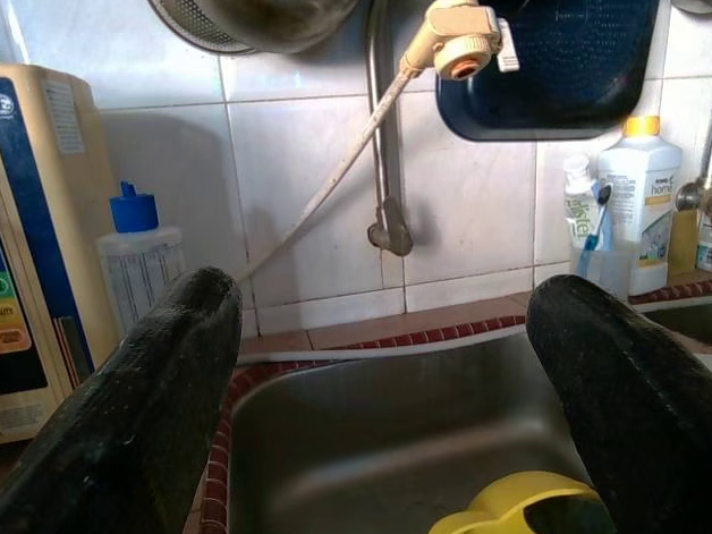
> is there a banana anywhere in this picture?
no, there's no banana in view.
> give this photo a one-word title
sink
> Could you estimate how far the tap pipe at pixel (383, 143) is from the camera? (Unit: mm)
roughly 529 mm
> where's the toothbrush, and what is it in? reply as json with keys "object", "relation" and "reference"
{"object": "toothbrush", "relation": "in", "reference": "clear cup"}
> What distance is the point at (455, 363) from the camera at? (Unit: mm)
roughly 531 mm
> Could you estimate how far the point at (291, 318) is from the camera? (Unit: mm)
roughly 571 mm
> Looking at this photo, what's the depth of the point at (681, 35)? (Unit: mm)
roughly 598 mm
